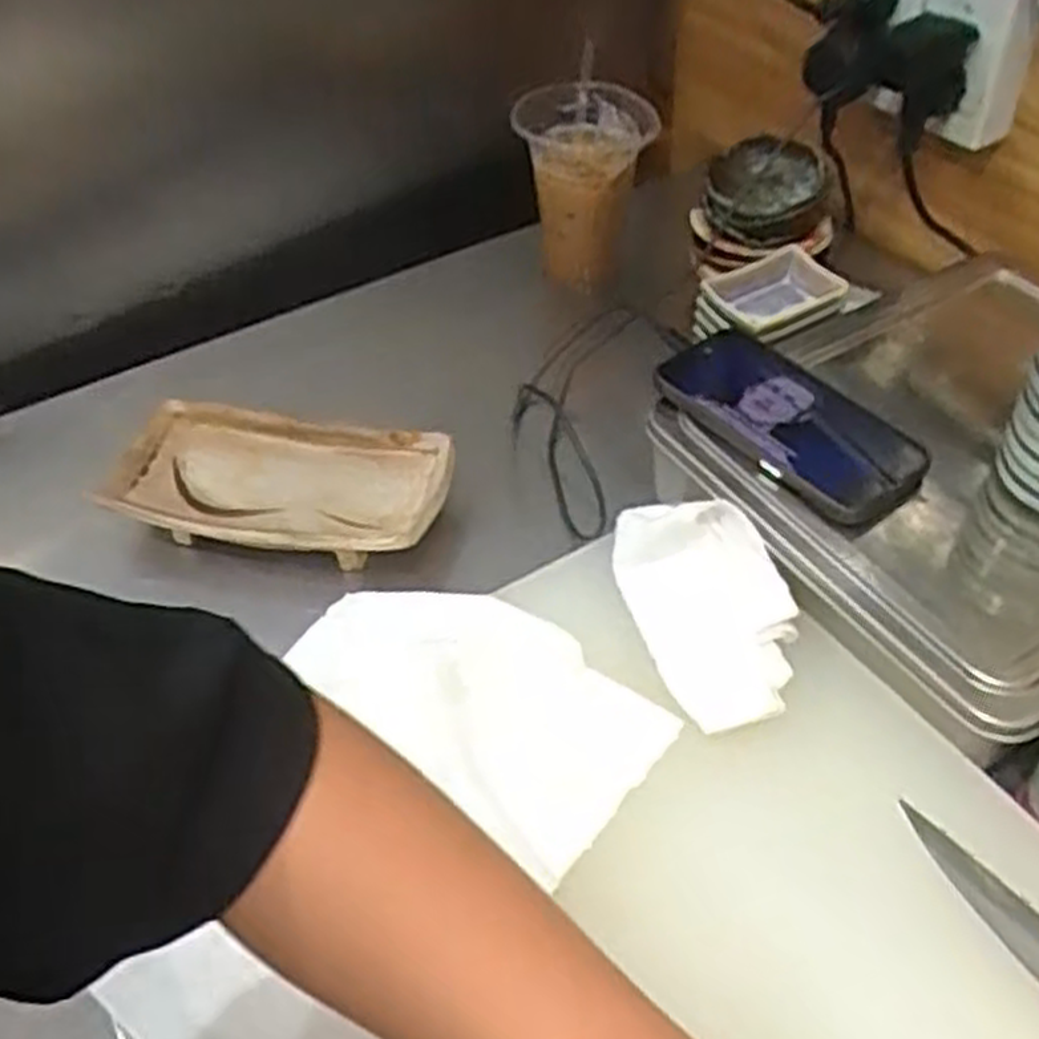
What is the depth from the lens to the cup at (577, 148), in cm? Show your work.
Edges: (589, 39), (574, 286)
True span across the view ≈ 20.7 cm
Span in the image = √((589 − 574)² + (286 − 39)²) = 247 px
Focal length ≈ 1040 px
Distance from the camera = focal length × true span / span in the image = 1040 × 20.7 / 247 = 87.2 cm
